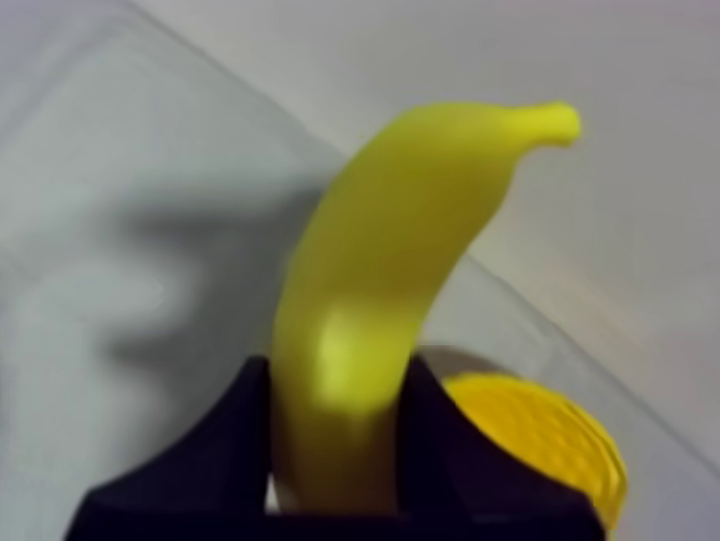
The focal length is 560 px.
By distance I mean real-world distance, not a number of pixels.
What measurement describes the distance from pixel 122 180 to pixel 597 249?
0.34m

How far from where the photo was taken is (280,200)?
38.1 cm

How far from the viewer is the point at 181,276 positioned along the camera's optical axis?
350 millimetres

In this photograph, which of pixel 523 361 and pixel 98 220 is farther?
pixel 523 361

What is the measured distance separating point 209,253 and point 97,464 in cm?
15.7

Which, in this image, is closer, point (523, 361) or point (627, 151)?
point (627, 151)

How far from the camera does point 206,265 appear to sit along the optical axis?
0.36m

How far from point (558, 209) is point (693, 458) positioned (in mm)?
335

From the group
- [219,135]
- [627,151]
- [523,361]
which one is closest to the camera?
[627,151]

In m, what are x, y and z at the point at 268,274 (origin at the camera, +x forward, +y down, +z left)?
(0.370, 0.002, 0.061)

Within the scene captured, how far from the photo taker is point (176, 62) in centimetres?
37.2

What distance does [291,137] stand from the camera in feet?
1.28

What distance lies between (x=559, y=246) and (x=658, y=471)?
0.26 meters

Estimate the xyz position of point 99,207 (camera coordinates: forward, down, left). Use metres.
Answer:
(0.338, -0.041, 0.171)

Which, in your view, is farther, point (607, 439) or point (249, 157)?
point (249, 157)

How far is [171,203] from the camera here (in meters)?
0.35

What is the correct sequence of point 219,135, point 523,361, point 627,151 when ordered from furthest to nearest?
1. point 523,361
2. point 219,135
3. point 627,151

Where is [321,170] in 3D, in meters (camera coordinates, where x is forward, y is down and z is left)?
(0.395, -0.071, 0.028)

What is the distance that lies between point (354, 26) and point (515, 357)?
0.894 ft

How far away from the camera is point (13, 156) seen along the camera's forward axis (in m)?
0.32

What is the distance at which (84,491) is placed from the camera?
0.985 ft

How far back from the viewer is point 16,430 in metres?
0.29

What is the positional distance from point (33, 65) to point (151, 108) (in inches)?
3.95
